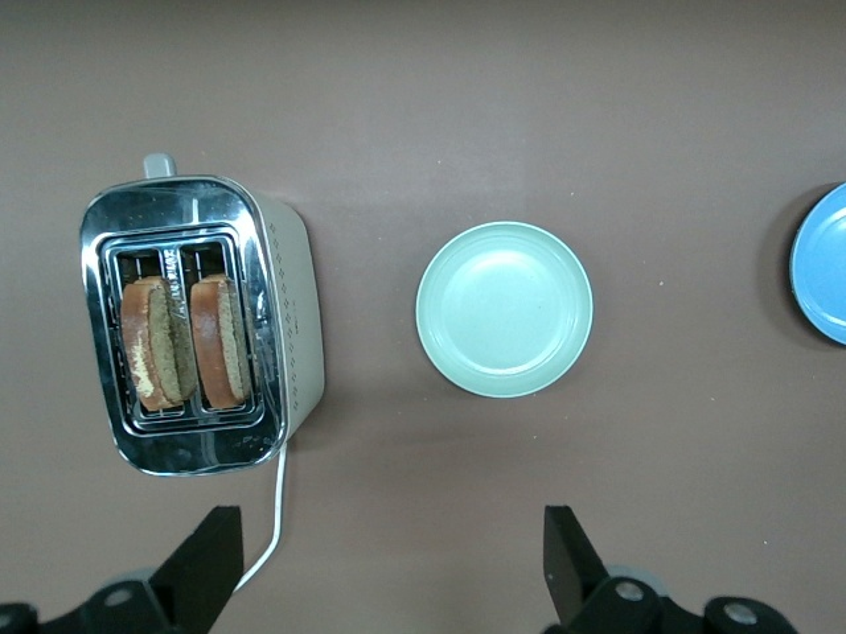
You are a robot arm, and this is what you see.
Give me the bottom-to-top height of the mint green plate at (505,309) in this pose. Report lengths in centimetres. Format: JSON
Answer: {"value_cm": 2.0}
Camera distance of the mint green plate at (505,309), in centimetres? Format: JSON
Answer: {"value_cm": 59.0}
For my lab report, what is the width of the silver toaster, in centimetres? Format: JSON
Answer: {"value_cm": 20.7}
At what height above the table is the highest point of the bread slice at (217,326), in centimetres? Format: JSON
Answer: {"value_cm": 22.4}
